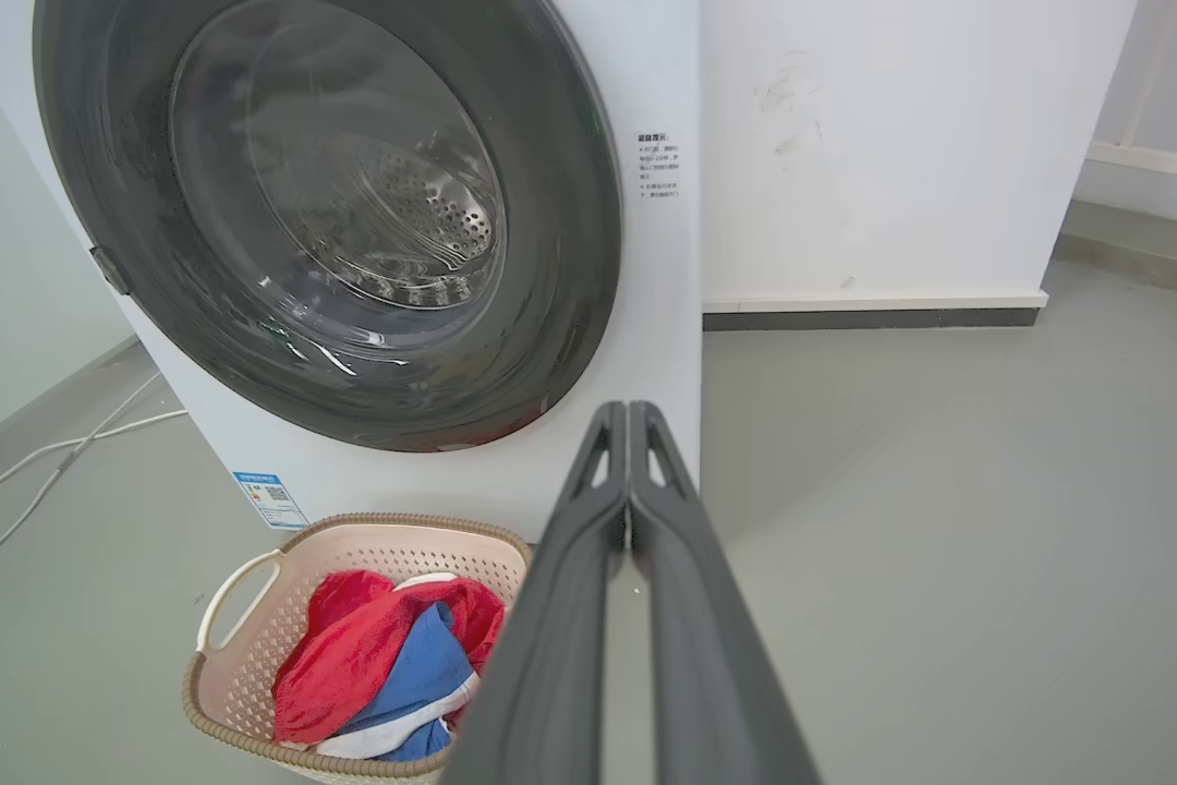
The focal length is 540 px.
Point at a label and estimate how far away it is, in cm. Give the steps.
Location: (658, 151)
Edges: (659, 133), (659, 198)
Size in pixels = 198 - 133 = 65 px
Actual size ≈ 4.6 cm
Depth = focal length × actual size / size in pixels = 540 × 4.6 / 65 = 38.2 cm
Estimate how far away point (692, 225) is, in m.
0.423
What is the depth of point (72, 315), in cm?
111.3
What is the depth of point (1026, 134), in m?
0.870
